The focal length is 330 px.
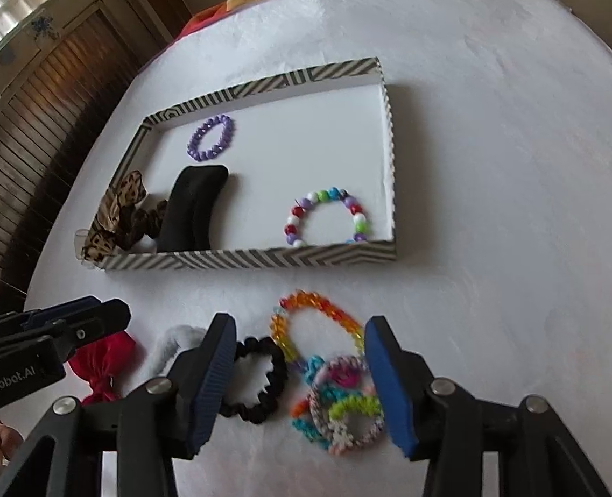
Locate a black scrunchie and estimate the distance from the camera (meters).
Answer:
(257, 378), 0.227 meters

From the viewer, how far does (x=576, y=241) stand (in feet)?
0.632

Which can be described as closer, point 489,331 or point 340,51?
point 489,331

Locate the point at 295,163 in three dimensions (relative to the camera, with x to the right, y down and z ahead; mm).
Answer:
(-10, -81, 309)

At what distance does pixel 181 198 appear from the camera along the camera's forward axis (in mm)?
297

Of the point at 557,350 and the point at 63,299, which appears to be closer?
the point at 557,350

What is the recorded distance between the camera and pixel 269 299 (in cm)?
25.3

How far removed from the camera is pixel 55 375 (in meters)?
0.096

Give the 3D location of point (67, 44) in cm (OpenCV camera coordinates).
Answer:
(-50.5, -42.8, 45.9)

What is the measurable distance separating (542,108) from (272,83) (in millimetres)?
303

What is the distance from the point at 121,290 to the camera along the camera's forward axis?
1.020 ft

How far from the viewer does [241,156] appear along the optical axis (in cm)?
33.9

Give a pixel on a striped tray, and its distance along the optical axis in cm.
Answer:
(257, 259), 24.8 cm

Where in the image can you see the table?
(527, 220)

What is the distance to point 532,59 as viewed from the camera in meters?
0.279

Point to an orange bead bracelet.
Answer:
[316,316]

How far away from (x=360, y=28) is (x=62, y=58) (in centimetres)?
59.8

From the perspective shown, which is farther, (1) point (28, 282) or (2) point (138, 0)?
(2) point (138, 0)

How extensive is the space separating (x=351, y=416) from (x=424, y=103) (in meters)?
0.294

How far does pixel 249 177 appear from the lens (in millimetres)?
320

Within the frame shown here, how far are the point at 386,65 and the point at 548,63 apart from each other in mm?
211
